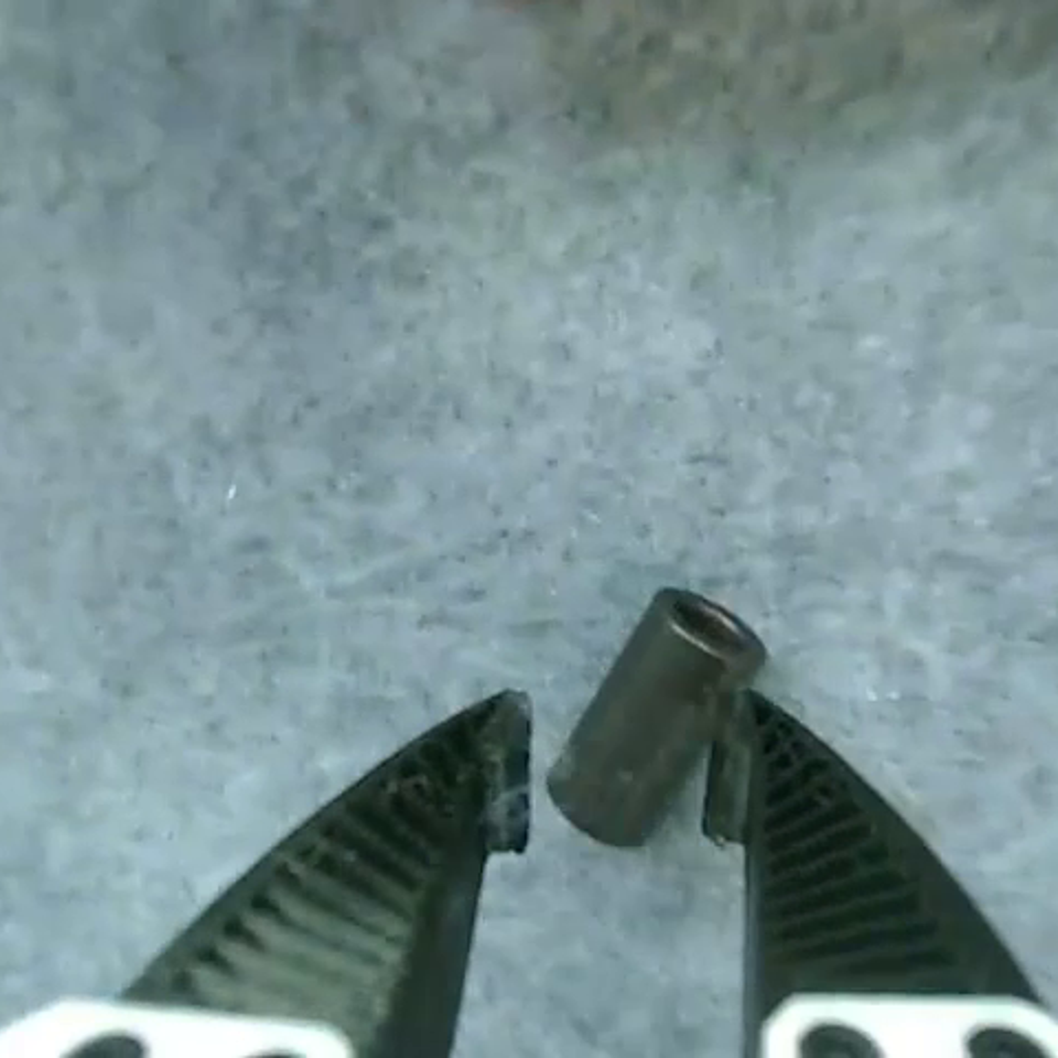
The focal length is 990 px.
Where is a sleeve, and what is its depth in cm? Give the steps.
Position in the image: (655, 713)
Opposite edges: (586, 831), (722, 609)
Size in the image = √((722 − 586)² + (831 − 609)²) = 260 px
True size ≈ 3.7 cm
Distance = focal length × true size ÷ size in the image = 990 × 3.7 ÷ 260 = 14.1 cm
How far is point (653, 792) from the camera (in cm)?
13.9
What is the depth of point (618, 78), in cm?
13.9
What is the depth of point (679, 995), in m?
0.157
